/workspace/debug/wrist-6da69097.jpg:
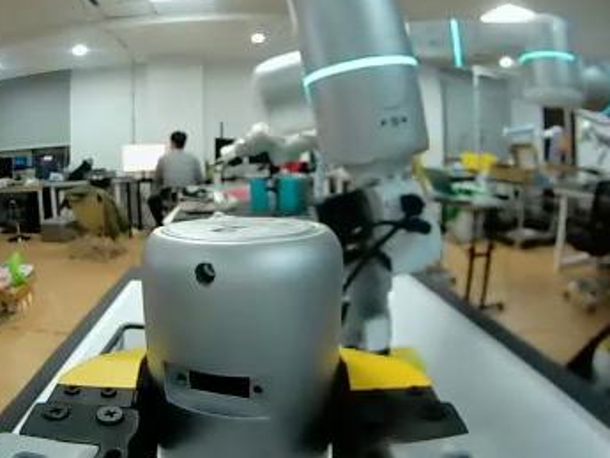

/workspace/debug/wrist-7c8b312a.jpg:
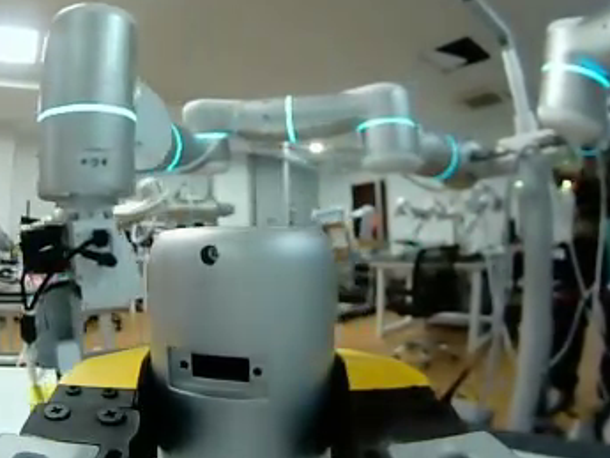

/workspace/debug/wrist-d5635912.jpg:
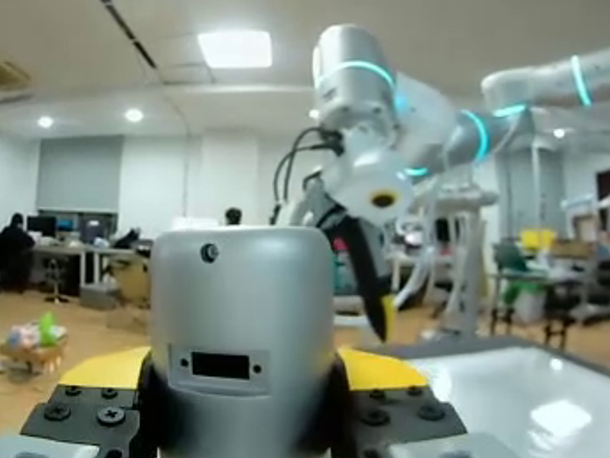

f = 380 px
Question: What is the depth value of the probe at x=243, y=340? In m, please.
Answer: 0.077 metres from the camera.

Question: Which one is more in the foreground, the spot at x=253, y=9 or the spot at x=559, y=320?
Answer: The spot at x=253, y=9 is nearer.

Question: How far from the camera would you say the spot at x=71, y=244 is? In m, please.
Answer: The camera is 4.337 metres from the spot at x=71, y=244.

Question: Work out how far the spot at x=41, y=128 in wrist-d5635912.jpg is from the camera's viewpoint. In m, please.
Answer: I'd estimate 4.265 metres.

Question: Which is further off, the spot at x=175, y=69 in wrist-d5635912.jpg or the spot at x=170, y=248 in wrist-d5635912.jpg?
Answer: The spot at x=175, y=69 in wrist-d5635912.jpg is deeper.

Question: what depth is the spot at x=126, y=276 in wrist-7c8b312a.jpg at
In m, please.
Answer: It's 0.303 metres away.

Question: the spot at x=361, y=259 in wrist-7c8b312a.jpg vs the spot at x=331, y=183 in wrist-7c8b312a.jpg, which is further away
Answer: The spot at x=331, y=183 in wrist-7c8b312a.jpg is more distant.

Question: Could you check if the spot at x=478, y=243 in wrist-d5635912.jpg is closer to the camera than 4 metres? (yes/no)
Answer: yes

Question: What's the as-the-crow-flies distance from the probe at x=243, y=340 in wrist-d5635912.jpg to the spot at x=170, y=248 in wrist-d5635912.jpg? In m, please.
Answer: I'd say 0.027 metres.

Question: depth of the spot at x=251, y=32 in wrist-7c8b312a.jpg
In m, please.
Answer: Roughly 2.720 metres from the viewpoint.

